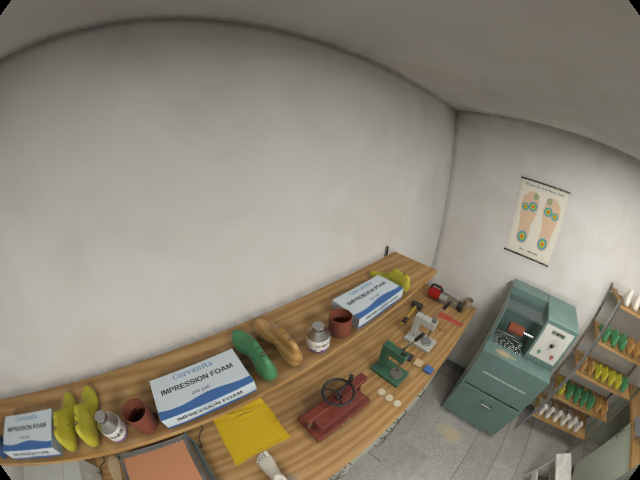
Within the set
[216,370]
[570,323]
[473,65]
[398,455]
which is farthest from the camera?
[398,455]

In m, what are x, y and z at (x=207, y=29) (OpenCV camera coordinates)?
(-0.318, -0.596, 0.422)

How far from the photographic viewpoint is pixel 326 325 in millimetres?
862

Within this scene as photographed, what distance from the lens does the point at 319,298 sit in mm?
1016

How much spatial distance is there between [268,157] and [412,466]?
2353 mm

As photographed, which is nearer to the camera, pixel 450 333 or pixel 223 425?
pixel 223 425

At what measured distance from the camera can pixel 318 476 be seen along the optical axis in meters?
0.690

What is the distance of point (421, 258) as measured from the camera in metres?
1.879

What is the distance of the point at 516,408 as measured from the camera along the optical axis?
1.070m

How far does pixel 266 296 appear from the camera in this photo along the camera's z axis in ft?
2.974

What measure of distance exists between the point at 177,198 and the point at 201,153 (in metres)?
0.143

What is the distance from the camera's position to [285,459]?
767 millimetres

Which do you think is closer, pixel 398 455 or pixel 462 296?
pixel 398 455

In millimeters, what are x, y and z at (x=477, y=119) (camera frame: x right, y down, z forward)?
(1274, -975, 1434)

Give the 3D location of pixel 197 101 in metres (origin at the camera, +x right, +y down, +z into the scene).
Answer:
(-0.336, -0.380, 0.508)

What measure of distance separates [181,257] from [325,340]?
1.717ft

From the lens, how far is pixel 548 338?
3.247 feet

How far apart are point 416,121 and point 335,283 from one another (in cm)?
104.7

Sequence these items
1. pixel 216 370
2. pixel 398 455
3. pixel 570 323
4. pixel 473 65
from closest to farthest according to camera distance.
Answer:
pixel 216 370, pixel 473 65, pixel 570 323, pixel 398 455

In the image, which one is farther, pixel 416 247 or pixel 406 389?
pixel 416 247

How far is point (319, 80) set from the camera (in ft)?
2.373

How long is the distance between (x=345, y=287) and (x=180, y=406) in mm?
850

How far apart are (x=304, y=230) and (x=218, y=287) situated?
0.393 meters
